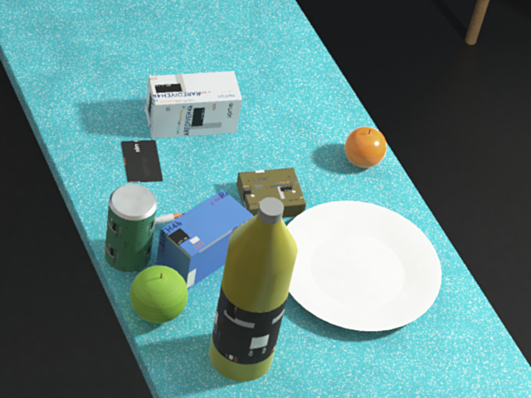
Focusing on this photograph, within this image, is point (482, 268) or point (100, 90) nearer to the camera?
point (100, 90)

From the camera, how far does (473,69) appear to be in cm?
369.7

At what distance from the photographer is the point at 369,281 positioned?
2172mm

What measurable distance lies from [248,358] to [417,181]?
149.6cm

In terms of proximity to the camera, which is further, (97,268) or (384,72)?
(384,72)

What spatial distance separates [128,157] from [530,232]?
135.5 centimetres

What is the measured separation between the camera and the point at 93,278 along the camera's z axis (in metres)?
3.109

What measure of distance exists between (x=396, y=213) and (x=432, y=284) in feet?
0.452

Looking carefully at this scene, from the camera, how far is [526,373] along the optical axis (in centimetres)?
210.4

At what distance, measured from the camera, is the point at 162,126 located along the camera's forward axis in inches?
90.25

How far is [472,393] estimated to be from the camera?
2.068m

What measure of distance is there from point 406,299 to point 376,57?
1.606m

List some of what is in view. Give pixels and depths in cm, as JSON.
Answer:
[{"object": "card", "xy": [141, 161], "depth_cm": 227.3}]

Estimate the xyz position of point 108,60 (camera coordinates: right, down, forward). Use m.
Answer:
(-0.253, -0.222, 2.410)

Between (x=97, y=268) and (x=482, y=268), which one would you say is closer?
(x=97, y=268)

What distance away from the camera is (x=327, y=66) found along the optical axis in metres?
2.470

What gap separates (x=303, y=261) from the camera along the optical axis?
2.175m

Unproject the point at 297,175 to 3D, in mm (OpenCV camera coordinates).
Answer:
(49, -36, 2298)
